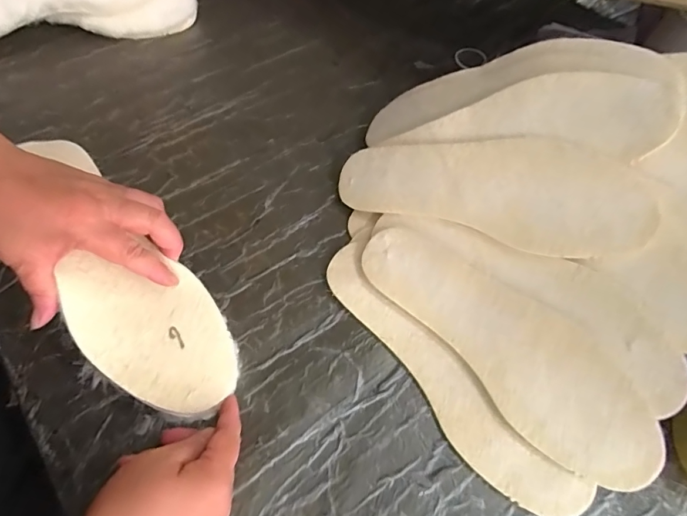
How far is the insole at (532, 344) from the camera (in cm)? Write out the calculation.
Opposite edges: (401, 228), (650, 483)
True size ≈ 29.6 cm
Size in the image = √((650 - 401)² + (483 - 228)²) = 356 px
Focal length ≈ 440 px
Depth = focal length · true size / size in the image = 440 · 29.6 / 356 = 36.6 cm
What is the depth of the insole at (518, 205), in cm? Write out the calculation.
Opposite edges: (352, 155), (656, 230)
True size ≈ 28.3 cm
Size in the image = √((656 - 352)² + (230 - 155)²) = 313 px
Depth = focal length · true size / size in the image = 440 · 28.3 / 313 = 39.8 cm
